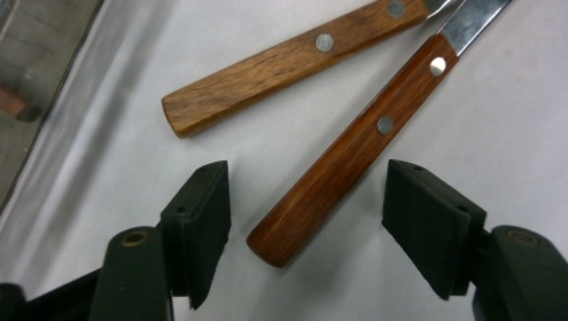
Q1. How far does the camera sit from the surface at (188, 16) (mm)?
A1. 113

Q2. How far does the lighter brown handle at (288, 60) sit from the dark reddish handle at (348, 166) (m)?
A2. 0.042

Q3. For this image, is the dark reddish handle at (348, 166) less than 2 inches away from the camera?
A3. no

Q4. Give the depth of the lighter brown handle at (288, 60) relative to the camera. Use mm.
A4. 101

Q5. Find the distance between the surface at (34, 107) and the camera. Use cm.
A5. 10.2

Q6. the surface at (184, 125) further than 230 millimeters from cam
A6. no

